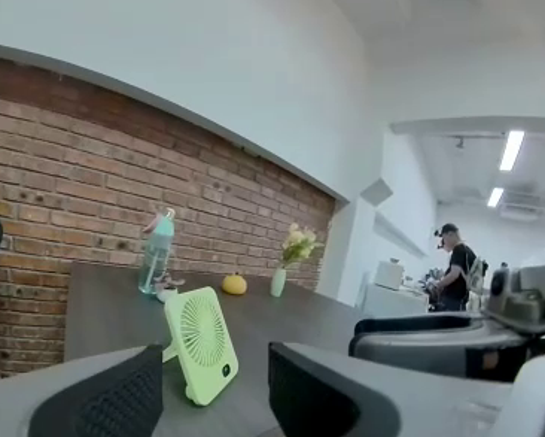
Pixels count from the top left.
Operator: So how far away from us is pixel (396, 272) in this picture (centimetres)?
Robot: 233.1 cm
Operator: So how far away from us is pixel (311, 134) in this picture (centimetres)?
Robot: 139.7 cm
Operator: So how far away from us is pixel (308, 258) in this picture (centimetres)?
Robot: 173.0 cm
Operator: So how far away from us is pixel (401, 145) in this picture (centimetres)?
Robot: 291.1 cm
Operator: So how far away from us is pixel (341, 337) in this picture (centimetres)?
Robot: 66.9 cm
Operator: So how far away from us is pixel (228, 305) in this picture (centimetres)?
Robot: 71.5 cm
